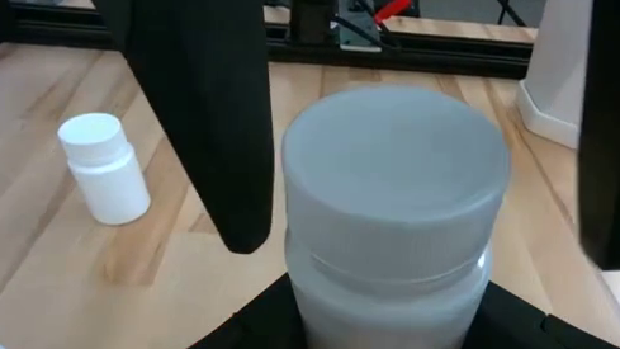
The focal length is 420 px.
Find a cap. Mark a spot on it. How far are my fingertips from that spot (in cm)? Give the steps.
Where the fingertips would meet: at (387, 286), depth ≈ 10.9 cm
Cap: at (396, 160), depth ≈ 5.9 cm
Ahead = object depth - fingertip depth = 5.9 - 10.9 = -5.0 cm
Right of the fingertips ≈ -0.4 cm
Down from the fingertips ≈ -2.6 cm
Straight-line distance = √(ahead² + right² + down²) = √((-5.0)² + (-0.4)² + (-2.6)²) = 5.6 cm
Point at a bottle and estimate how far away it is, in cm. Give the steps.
Position in the image: (103, 161)
Edges: (80, 115), (131, 220)
Size in pixels = √((131 - 80)² + (220 - 115)²) = 117 px
Actual size ≈ 7.6 cm
Depth = focal length · actual size / size in pixels = 420 · 7.6 / 117 = 27.3 cm
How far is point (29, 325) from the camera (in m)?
0.236
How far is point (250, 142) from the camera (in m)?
0.070
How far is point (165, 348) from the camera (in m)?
0.234
